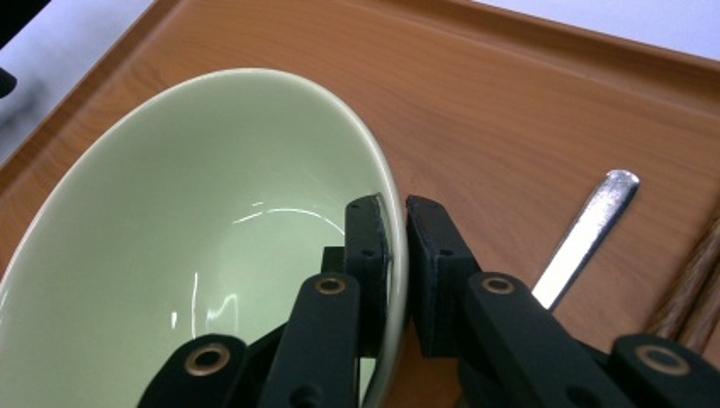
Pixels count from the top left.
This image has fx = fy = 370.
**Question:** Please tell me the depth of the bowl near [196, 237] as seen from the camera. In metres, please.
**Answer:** 0.135 m

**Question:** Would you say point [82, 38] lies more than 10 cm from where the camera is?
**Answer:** yes

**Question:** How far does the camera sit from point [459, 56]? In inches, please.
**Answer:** 6.4 in

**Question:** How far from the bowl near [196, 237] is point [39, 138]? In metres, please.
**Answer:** 0.208 m

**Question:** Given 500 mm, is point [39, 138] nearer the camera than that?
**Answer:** yes

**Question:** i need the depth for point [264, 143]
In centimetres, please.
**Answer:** 11.6 cm

